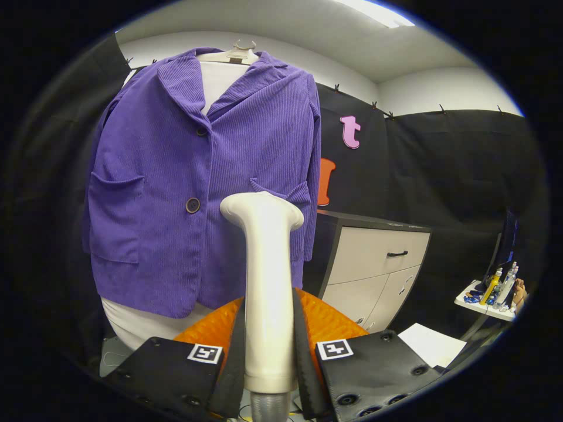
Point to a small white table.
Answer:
(500, 314)

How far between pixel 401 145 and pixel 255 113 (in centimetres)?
141.4

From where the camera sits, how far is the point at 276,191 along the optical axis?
296 mm

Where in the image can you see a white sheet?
(430, 344)

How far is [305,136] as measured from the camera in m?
0.327

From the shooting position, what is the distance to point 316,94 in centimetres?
37.3

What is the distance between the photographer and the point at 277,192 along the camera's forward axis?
295mm

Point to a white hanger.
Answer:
(234,55)

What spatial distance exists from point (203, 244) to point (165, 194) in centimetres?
9.8

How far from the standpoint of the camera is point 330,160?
3.564 ft

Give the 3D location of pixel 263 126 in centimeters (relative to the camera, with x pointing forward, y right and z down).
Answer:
(29.4, -2.8, -16.4)

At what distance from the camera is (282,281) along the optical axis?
0.398 ft

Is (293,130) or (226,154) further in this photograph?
(293,130)

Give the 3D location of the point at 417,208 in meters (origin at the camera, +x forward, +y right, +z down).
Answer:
(1.111, 0.966, -0.028)

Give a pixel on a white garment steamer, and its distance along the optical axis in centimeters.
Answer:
[267, 276], 12.1 centimeters

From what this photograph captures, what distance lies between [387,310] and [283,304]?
74.4cm

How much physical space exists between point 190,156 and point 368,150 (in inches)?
49.35

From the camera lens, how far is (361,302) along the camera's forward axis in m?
0.458

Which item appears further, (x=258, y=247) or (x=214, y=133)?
(x=214, y=133)

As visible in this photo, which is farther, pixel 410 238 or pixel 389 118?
pixel 389 118

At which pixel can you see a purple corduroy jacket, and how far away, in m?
(166, 193), 0.232 m

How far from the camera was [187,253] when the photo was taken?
23.0 cm
